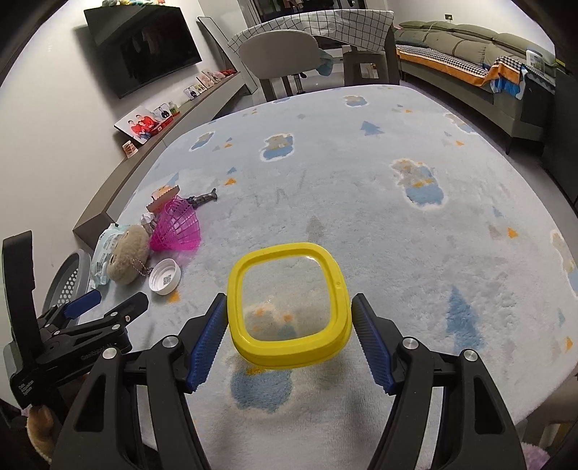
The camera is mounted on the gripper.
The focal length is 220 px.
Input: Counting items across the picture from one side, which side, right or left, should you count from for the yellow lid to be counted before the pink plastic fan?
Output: Right
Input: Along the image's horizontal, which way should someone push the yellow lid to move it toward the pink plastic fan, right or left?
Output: Left
